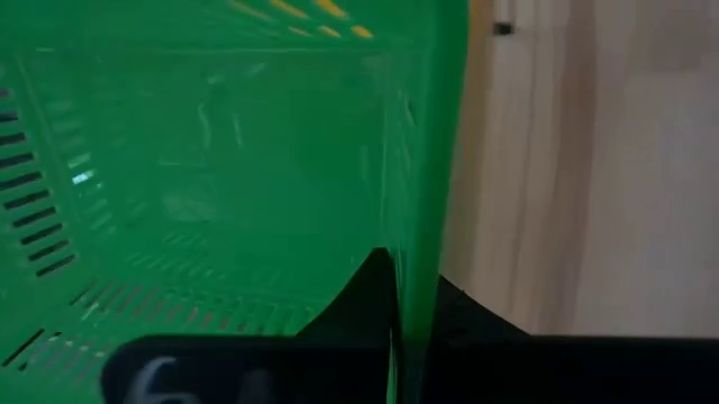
Compare the depth of pixel column 548, row 132 and pixel column 72, row 129. Which is farther?
=> Pixel column 548, row 132.
Compare the depth of pixel column 288, row 232 and pixel column 379, row 264. Which is farther?
=> Pixel column 288, row 232.
Compare the depth of pixel column 456, row 304 and pixel column 328, row 94. Which is farther?
=> Pixel column 328, row 94.
What's the distance to pixel column 160, row 80 from the camera position?
=> 22.9 centimeters.
How much is the distance from pixel column 456, row 304 to pixel column 328, row 94?
=> 17.3 centimeters.
